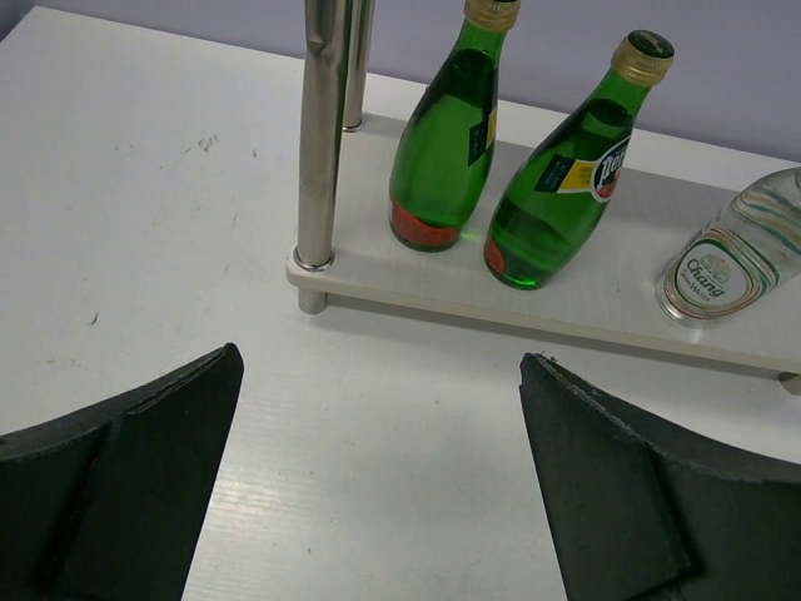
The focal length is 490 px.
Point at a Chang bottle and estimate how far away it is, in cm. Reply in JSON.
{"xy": [746, 251], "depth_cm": 32.3}
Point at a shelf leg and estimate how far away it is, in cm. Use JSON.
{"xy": [789, 385], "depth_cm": 45.4}
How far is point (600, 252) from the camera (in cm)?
42.0
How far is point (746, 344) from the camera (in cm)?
39.4
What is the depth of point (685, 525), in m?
0.06
